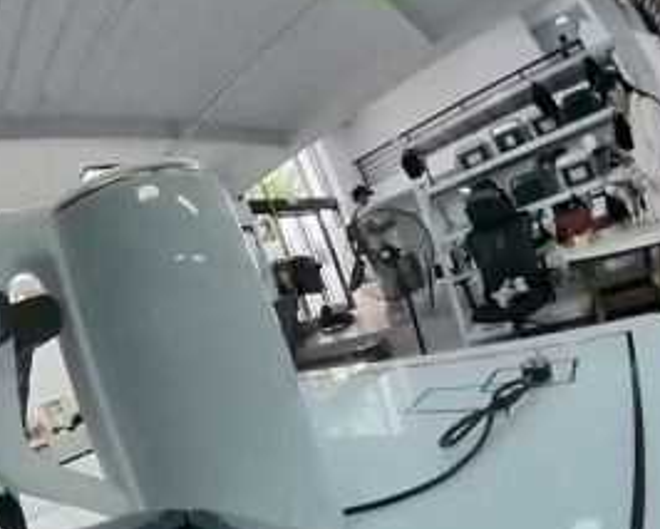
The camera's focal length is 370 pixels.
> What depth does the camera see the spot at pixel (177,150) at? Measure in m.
3.52 metres
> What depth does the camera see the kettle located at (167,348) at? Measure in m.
0.17 metres
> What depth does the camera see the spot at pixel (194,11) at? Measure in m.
2.15 metres
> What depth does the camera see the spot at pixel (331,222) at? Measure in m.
6.06 metres
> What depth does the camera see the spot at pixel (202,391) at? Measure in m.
0.17 metres
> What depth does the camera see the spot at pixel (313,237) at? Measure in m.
5.90 metres
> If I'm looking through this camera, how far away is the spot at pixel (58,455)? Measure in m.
2.91 metres
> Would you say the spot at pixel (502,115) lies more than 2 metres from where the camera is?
yep
